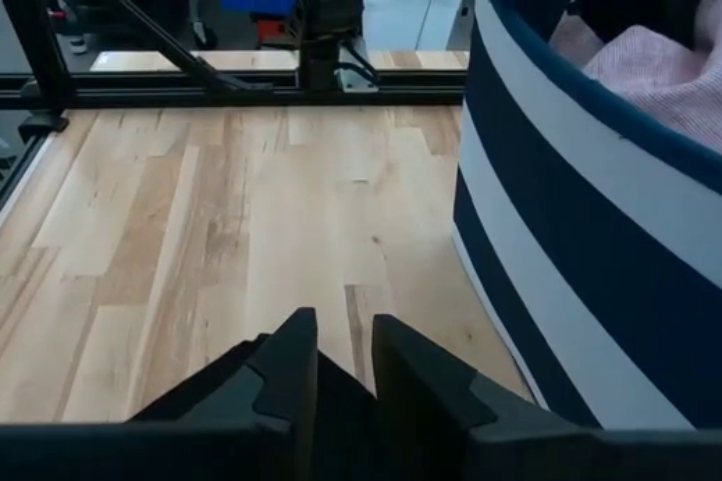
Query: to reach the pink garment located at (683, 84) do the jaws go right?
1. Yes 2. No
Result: 1
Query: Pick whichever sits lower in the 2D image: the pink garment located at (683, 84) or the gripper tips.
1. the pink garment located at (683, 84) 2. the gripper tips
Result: 2
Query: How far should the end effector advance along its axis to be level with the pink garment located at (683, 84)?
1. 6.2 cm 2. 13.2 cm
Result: 2
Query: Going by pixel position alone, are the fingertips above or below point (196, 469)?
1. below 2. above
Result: 2
